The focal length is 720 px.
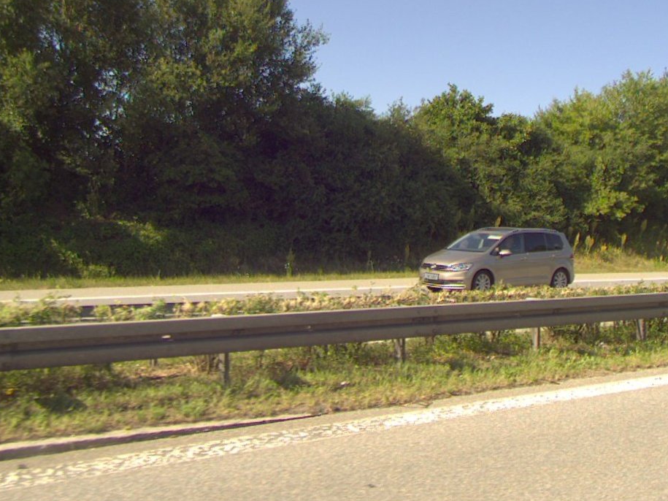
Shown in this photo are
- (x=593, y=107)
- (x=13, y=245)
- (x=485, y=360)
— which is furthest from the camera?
(x=593, y=107)

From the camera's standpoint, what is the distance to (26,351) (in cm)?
504

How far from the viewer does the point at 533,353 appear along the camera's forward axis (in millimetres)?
7827

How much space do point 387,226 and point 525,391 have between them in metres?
21.6

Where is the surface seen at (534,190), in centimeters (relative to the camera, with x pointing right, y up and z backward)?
(922, 268, -3391)

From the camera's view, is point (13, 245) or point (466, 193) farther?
point (466, 193)

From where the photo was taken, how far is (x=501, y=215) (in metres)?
32.6

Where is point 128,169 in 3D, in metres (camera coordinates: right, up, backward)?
(-7.25, 2.76, -24.89)

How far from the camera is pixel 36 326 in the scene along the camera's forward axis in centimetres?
510

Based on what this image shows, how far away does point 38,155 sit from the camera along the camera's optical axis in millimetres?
20578

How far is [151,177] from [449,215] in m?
12.5

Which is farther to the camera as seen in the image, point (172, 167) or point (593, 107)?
point (593, 107)

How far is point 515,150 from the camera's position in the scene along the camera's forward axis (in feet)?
115

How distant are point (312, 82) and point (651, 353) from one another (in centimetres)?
2567

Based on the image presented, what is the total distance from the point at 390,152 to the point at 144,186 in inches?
375

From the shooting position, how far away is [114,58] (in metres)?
23.8

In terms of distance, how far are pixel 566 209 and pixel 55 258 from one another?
2397cm

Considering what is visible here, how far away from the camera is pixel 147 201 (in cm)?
2507

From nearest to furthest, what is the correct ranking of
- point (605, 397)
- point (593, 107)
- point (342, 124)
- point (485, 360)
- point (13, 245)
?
point (605, 397) < point (485, 360) < point (13, 245) < point (342, 124) < point (593, 107)

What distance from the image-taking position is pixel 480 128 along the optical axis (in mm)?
33854

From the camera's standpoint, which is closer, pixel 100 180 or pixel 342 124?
pixel 100 180

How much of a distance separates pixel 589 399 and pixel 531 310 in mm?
1951

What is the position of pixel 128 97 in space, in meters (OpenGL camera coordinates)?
(-6.46, 4.61, -22.04)
